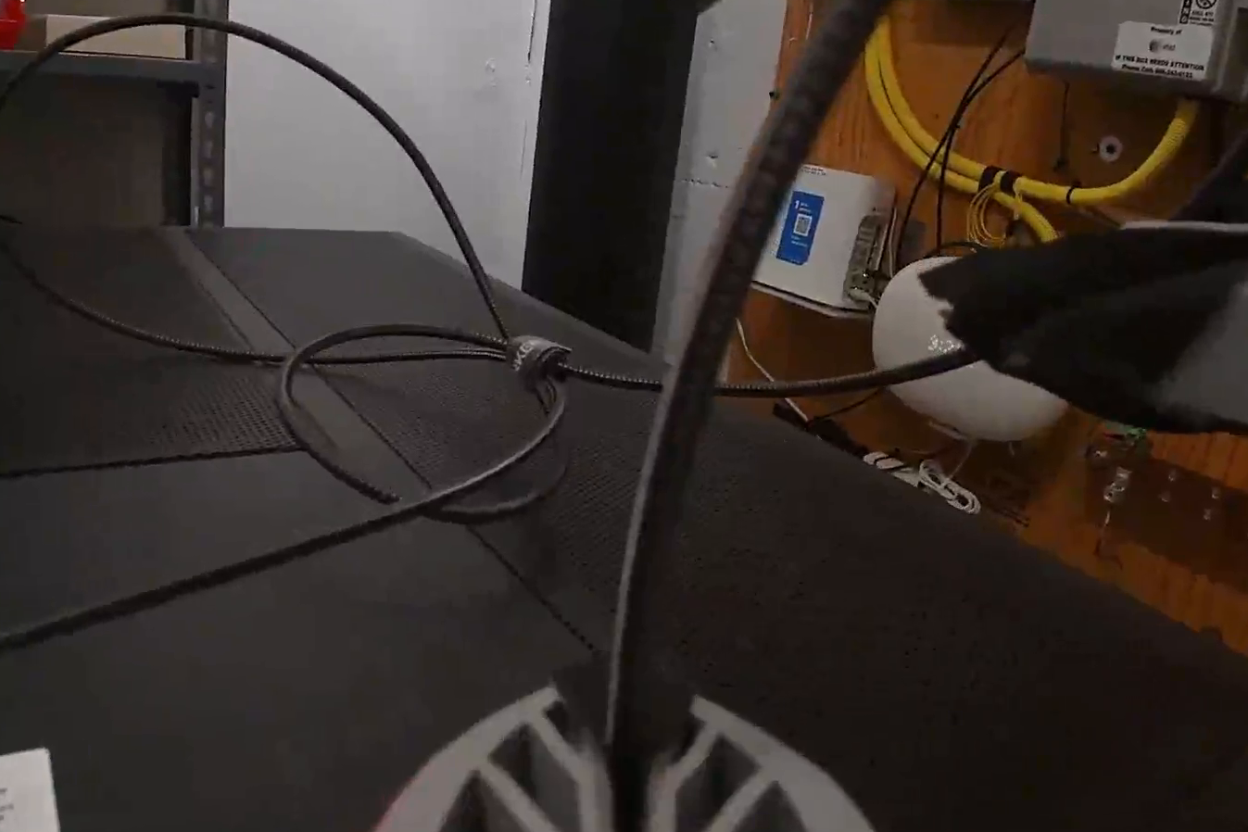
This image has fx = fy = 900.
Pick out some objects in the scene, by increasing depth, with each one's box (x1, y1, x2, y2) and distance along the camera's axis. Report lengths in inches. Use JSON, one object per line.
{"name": "white round device", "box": [872, 257, 1068, 443], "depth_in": 42.0}
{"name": "beige wall box", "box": [44, 14, 187, 60], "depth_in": 45.6}
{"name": "yellow cable", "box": [865, 18, 1197, 209], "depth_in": 49.7}

